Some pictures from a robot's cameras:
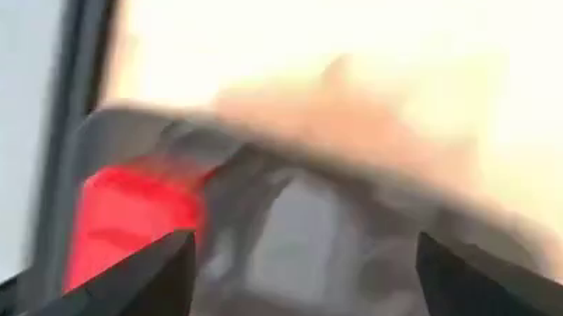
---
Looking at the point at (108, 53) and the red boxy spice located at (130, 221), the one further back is the point at (108, 53).
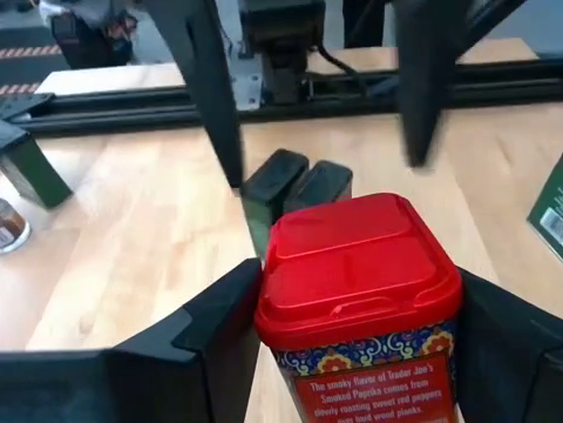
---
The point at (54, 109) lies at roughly 0.527 m from the camera.
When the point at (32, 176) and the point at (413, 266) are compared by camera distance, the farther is the point at (32, 176).
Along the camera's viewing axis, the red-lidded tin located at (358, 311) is 0.078 m out.
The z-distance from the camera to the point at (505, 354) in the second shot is 0.065 m.
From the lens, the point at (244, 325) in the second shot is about 0.082 m away.
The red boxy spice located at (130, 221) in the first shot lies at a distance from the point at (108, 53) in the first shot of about 0.120 m.
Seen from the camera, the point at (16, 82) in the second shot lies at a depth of 2.475 m.
